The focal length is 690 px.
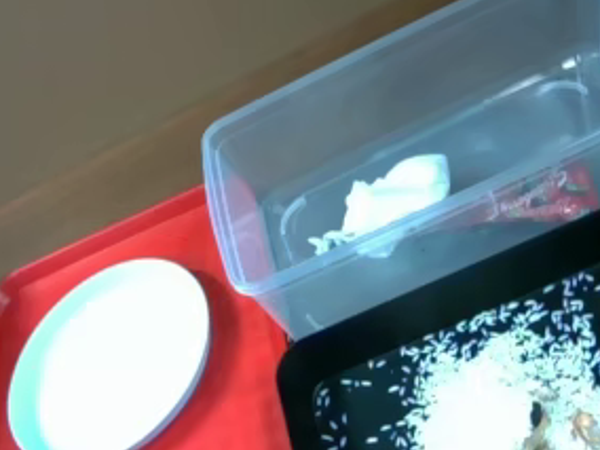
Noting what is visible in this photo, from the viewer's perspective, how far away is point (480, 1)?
51.4 centimetres

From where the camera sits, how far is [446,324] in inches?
18.14

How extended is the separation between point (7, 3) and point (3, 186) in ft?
0.75

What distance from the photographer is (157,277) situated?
1.924 feet

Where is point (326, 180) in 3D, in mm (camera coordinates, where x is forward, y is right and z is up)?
(589, 22, 38)

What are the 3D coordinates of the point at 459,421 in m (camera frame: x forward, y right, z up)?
(0.416, 0.095, -0.118)

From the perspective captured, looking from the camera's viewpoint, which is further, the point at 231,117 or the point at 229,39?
the point at 229,39

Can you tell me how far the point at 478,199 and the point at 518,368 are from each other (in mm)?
109

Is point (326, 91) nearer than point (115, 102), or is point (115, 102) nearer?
point (326, 91)

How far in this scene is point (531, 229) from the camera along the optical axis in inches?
18.09

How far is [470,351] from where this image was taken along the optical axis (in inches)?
17.47

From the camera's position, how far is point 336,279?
0.45 meters

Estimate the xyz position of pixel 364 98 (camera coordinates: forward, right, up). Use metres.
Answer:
(0.549, 0.051, 0.102)

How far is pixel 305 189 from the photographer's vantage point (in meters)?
0.59

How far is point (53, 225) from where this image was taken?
72.3cm

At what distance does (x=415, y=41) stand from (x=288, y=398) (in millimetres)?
282

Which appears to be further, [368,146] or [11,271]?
[11,271]

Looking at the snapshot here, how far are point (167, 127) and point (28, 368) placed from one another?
306 millimetres

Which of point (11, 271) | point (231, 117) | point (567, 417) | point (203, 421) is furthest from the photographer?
point (11, 271)

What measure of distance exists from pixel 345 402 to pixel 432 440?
64 mm

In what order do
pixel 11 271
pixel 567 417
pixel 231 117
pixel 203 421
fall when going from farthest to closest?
1. pixel 11 271
2. pixel 231 117
3. pixel 203 421
4. pixel 567 417

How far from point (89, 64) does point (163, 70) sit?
0.255ft

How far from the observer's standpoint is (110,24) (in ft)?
2.26
